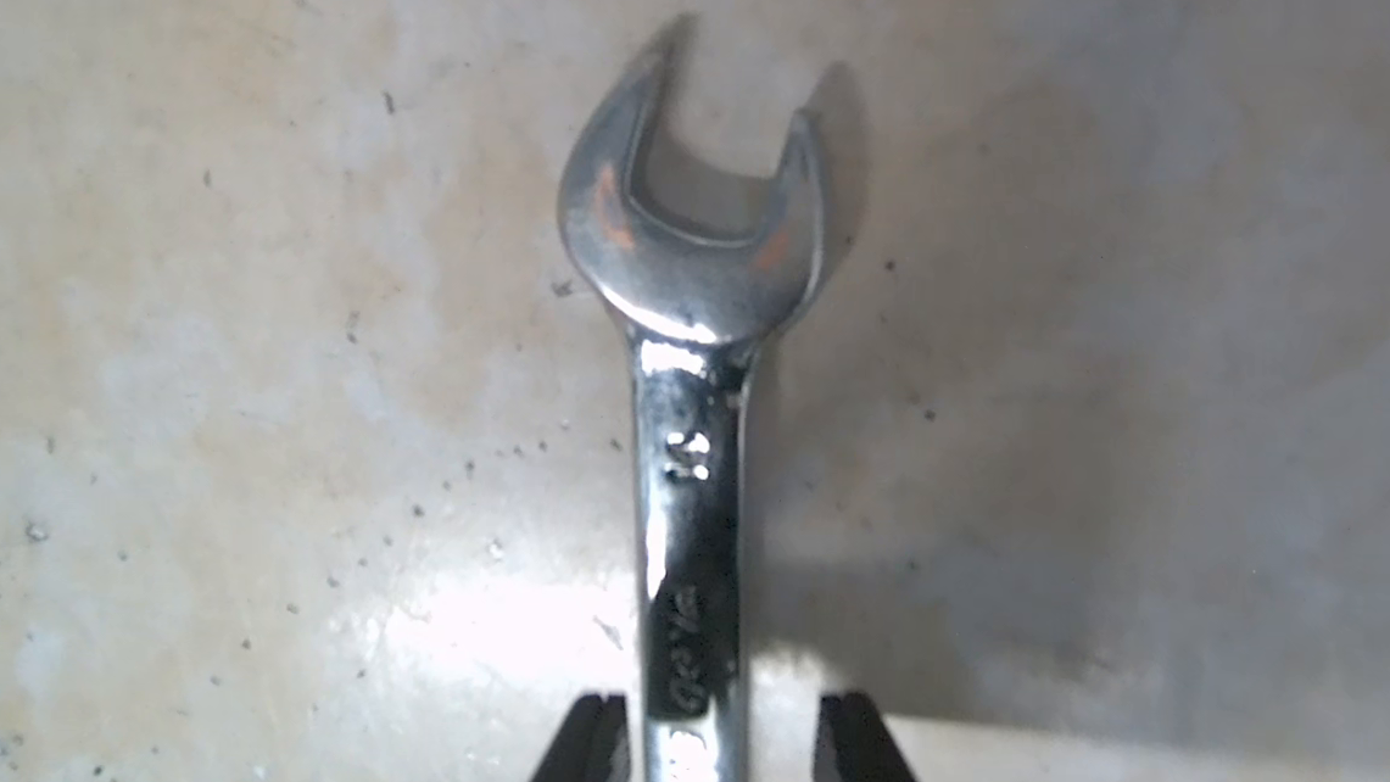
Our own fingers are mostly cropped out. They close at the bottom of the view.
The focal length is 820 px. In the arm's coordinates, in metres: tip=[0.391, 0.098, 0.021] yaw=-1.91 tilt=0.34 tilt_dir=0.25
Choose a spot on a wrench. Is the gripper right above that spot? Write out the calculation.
Wrench: pixel (698, 294)
Spot straight below the gripper: (683, 726)
Gap right in the picture ≈ 0.002 m
Gap up in the picture ≈ 0.049 m
Picture right, in the arm's axes = (cos(yaw), sin(yaw)) = (cos(-1.91), sin(-1.91)) = (-0.333, -0.943)
Picture up, in the arm's axes = (-sin(yaw), cos(yaw)) = (0.943, -0.333)
Move = gap right × picture right + gap up × picture up = 0.002 × (-0.333, -0.943) + 0.049 × (0.943, -0.333) = (0.046, -0.018) m
Goal = tip + move = (0.391, 0.098) + (0.046, -0.018) = (0.437, 0.080) m
Distance to move = √(0.046² + (-0.018)²) = 0.049 m
Lined up (within 0.02 m)? 0.049 ≥ 0.02, so no
